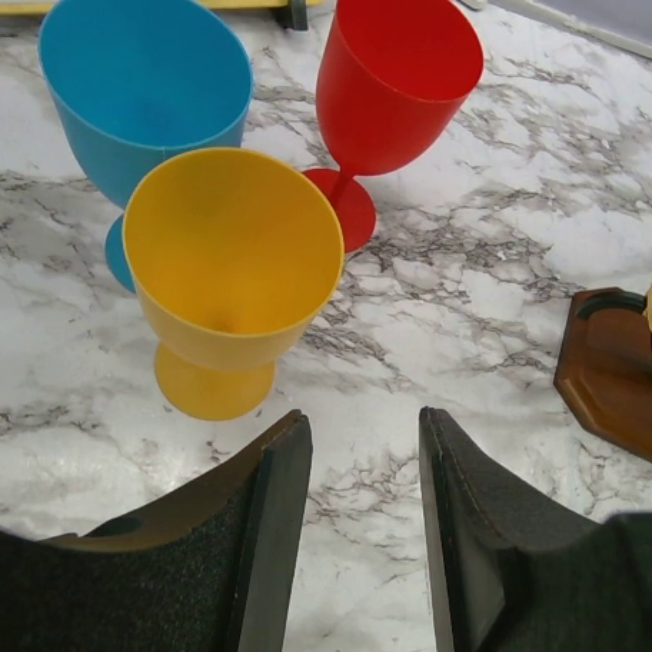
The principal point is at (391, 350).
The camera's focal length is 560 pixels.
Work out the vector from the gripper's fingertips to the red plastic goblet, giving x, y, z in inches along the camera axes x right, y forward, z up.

(0.6, 7.0, 7.4)

